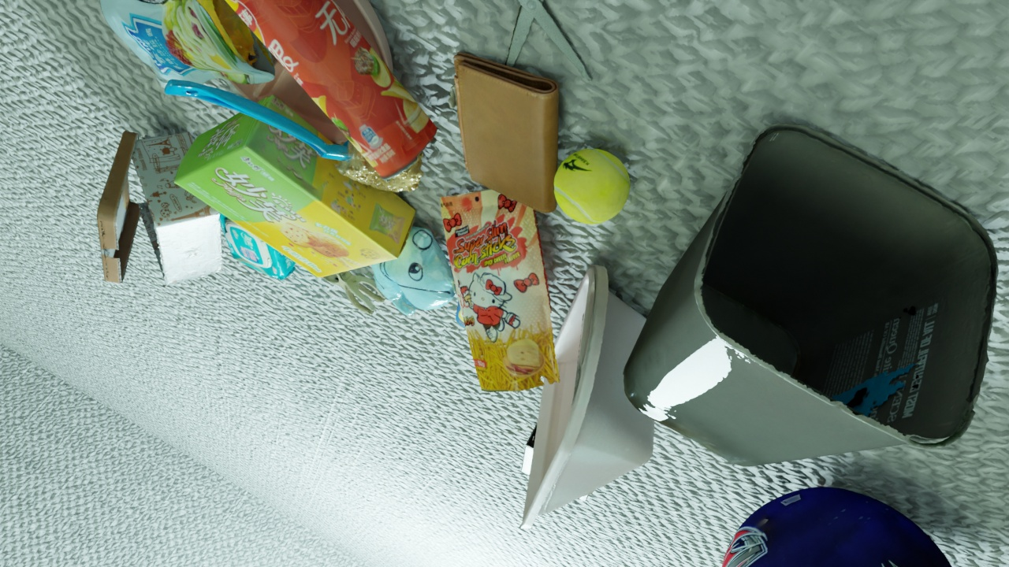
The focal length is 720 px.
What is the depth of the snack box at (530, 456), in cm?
109.4
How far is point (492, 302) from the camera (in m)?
0.713
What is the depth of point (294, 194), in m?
0.764
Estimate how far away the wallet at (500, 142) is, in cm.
64.4
